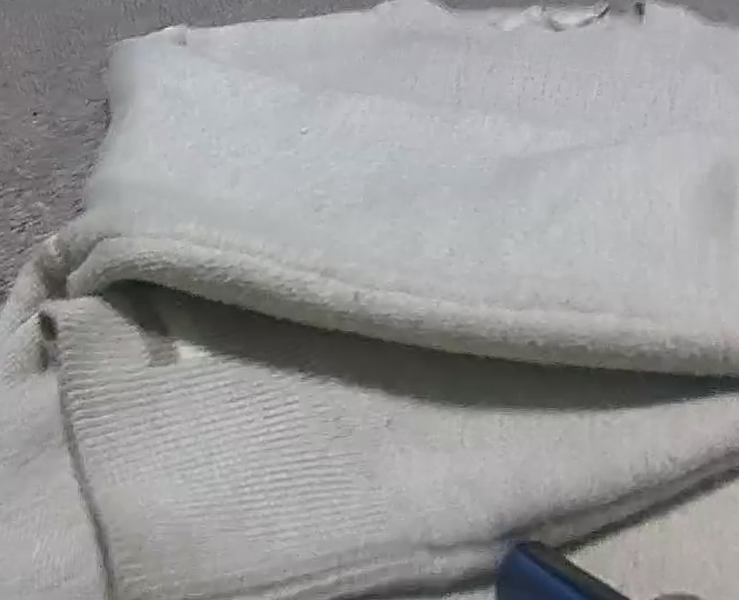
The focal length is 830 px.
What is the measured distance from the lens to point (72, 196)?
0.865 feet

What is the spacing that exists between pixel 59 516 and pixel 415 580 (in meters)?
0.063

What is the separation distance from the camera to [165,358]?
14.3cm

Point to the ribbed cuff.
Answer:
(267,505)

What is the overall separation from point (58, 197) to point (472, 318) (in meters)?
0.176

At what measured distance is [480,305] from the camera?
0.478ft

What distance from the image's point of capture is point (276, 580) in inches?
4.74

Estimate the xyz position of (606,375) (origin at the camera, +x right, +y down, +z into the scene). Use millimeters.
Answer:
(46, 14, 155)

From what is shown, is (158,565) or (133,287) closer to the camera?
(158,565)

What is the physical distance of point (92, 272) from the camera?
0.150 meters

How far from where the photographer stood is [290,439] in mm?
137

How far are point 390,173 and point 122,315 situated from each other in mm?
88

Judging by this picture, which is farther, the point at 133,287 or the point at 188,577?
the point at 133,287

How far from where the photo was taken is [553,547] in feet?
0.460

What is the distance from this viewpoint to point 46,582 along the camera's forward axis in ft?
0.401

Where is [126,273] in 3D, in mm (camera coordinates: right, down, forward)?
(-45, -5, 148)

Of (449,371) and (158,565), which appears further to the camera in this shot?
(449,371)

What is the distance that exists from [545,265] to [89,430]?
9.3cm
